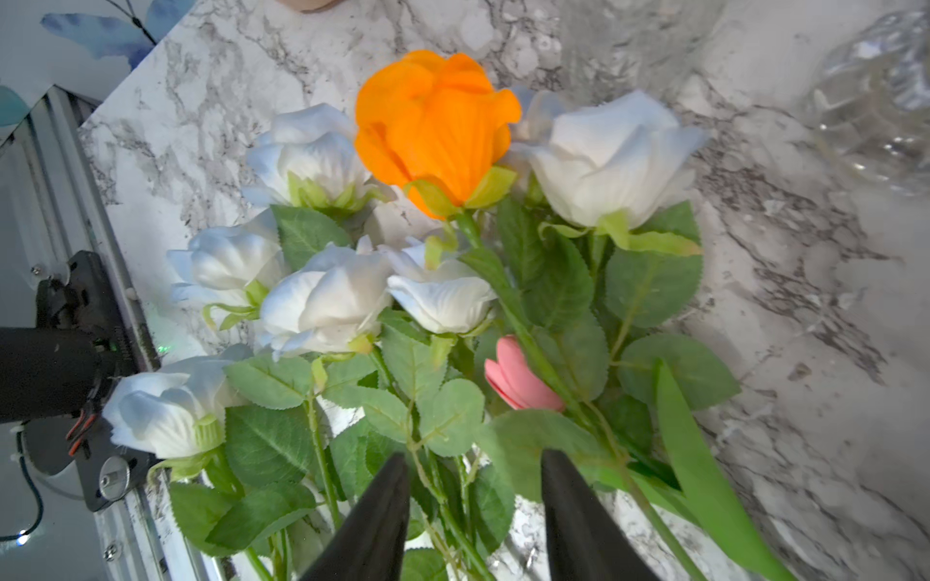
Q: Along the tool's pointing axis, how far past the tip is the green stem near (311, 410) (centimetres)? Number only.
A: 9
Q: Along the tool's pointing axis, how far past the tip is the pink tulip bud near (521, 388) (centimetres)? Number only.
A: 5
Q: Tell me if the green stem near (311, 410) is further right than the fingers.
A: No
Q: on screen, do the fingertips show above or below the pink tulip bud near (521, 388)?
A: Below
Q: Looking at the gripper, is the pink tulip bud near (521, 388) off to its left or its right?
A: right
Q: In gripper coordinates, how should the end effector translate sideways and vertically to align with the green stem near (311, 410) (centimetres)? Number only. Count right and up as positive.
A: (-10, -7)
